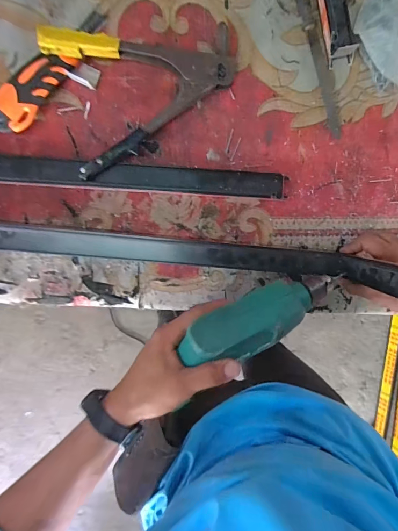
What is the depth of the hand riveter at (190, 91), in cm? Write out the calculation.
Edges: (37, 42), (228, 42)
Real size ≈ 25.2 cm
Size in pixels = 228 − 37 = 191 px
Focal length ≈ 320 px
Distance from the camera = focal length × real size ÷ size in pixels = 320 × 25.2 ÷ 191 = 42.2 cm
